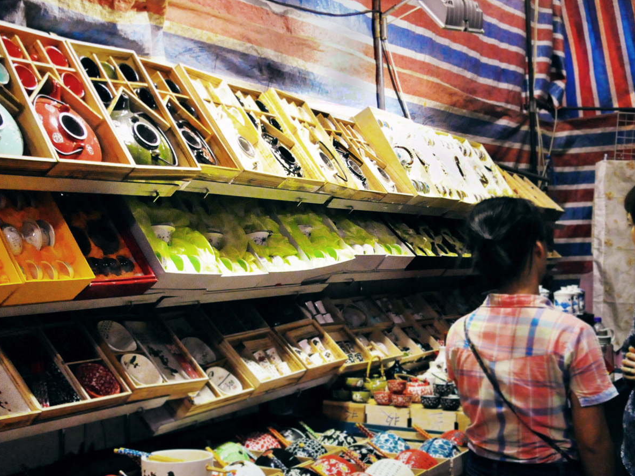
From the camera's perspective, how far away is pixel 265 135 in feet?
9.30

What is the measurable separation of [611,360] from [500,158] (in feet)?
8.62

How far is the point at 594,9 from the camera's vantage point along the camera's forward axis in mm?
6677

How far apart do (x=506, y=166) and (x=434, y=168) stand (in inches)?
78.0

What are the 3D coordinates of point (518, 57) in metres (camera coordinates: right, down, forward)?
(2.03, -1.84, 6.54)

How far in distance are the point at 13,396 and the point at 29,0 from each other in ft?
5.02

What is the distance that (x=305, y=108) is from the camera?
3.31 m

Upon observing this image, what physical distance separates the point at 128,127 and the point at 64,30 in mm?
786

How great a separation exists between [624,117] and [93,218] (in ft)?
19.4

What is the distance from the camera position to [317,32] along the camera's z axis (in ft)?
13.8

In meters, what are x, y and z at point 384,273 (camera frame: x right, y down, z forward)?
(0.37, 0.19, 3.51)

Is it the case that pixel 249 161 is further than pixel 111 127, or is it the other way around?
pixel 249 161

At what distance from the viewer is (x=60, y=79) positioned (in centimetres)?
198

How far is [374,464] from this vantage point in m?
2.36

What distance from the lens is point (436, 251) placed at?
386cm

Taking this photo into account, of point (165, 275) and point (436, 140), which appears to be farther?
point (436, 140)

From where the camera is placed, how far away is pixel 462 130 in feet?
18.9

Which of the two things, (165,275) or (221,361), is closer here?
(165,275)

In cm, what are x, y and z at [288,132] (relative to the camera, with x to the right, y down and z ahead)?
(-14, -49, 296)

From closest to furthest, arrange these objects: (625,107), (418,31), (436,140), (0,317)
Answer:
(0,317), (436,140), (418,31), (625,107)

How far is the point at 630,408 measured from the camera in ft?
7.57

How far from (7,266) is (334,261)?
151 cm

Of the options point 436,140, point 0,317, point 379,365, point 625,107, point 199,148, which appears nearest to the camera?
point 0,317
